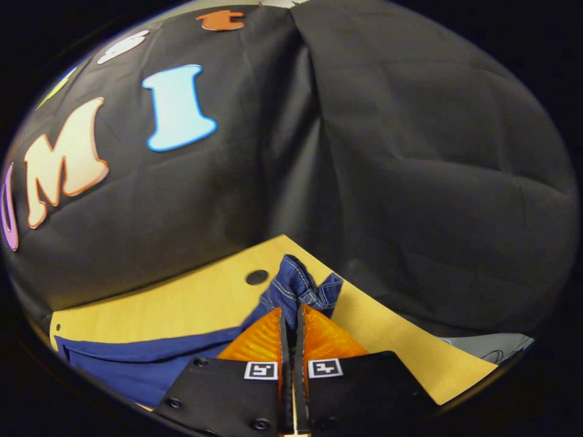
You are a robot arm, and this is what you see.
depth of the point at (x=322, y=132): 64.2 centimetres
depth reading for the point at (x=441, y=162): 36.6 centimetres
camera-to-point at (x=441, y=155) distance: 35.8 centimetres
